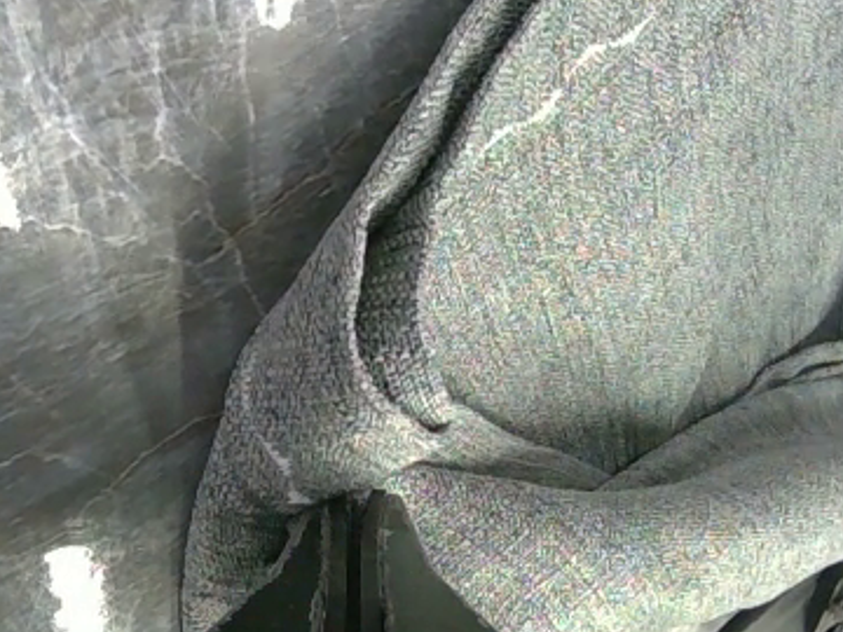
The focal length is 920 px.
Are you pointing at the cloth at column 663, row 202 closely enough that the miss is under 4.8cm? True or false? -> false
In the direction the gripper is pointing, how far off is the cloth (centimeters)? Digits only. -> 6.7
